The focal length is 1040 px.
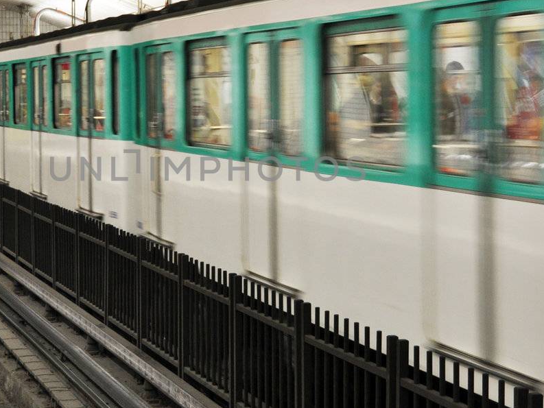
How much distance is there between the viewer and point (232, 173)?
7502mm

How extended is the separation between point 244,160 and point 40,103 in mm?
6292

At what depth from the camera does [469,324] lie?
5017 millimetres

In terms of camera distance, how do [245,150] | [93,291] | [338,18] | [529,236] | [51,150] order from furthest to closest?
[51,150], [93,291], [245,150], [338,18], [529,236]

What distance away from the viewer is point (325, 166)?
20.5 feet

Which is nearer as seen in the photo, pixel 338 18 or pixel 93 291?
pixel 338 18

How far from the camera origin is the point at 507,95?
481 centimetres

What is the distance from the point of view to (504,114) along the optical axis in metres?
4.83

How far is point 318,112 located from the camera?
6312mm

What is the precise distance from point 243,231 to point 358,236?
5.37 feet

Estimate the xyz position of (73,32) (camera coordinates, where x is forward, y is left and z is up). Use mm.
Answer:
(11411, 2220, 1915)

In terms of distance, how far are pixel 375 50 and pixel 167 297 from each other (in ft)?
8.68

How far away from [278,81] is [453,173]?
2.01m

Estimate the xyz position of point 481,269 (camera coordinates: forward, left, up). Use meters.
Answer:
(4.93, -0.97, -0.30)

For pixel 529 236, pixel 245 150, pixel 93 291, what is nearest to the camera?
pixel 529 236

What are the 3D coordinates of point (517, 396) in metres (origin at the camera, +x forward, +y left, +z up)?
(3.81, -0.88, -0.69)

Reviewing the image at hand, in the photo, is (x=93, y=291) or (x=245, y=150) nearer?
(x=245, y=150)

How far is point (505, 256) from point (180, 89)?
4.20 metres

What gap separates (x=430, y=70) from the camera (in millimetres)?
5311

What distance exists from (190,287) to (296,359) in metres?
1.59

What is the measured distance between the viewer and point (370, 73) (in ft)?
19.2

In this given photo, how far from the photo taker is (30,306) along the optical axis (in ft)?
37.0

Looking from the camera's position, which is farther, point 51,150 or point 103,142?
point 51,150
